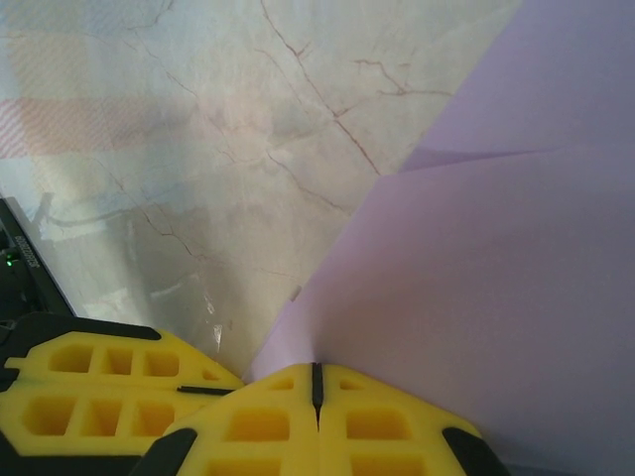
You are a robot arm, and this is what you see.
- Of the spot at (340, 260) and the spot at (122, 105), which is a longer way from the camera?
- The spot at (122, 105) is further away.
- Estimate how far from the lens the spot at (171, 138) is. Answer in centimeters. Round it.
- That's 12 centimetres.
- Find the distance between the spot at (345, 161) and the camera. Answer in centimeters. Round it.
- I'd estimate 7 centimetres.
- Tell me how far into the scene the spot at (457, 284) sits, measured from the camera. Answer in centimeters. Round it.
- It's about 6 centimetres away.
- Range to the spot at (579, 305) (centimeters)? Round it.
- Roughly 5 centimetres.
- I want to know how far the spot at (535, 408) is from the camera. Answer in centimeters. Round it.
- Close to 6 centimetres.
